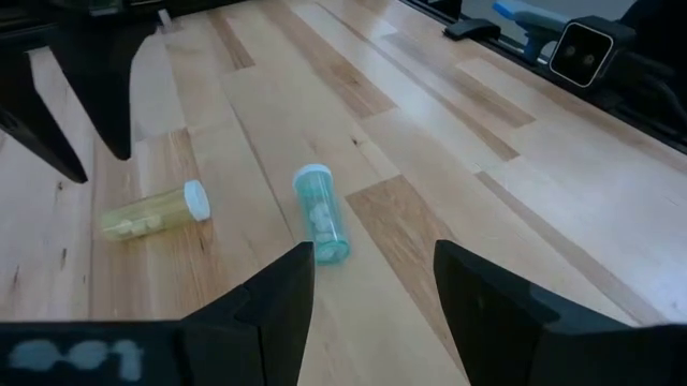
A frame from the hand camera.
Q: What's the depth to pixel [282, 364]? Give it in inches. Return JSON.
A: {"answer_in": 2.9}
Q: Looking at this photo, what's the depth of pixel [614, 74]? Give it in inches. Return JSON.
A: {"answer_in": 10.9}
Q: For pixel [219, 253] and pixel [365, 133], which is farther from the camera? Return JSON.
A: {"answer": "pixel [365, 133]"}
